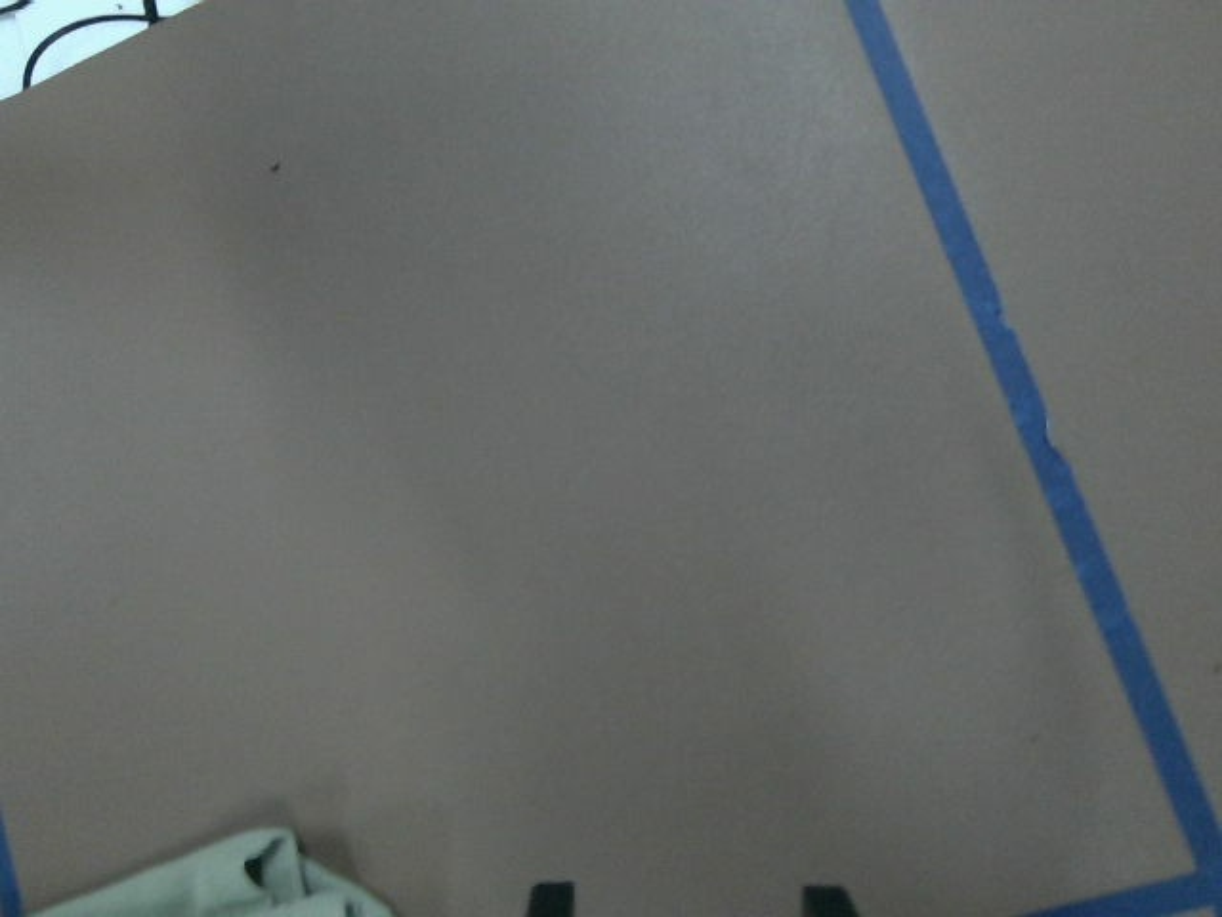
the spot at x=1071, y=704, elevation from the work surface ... 0 mm.
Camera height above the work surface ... 289 mm.
